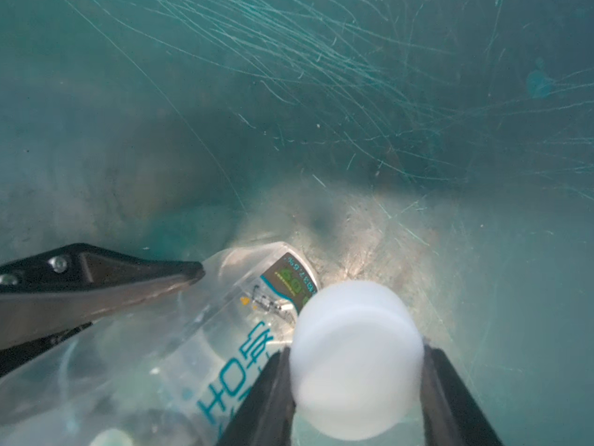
Say the depth of point 446,378.
a) 3 inches
b) 6 inches
=> a
Looking at this photo, what's the depth of point 507,190?
a) 3 inches
b) 6 inches
=> b
how far away is point 446,378 from point 61,22
a) 20 inches
b) 38 inches
c) 74 inches
d) 10 inches
=> d
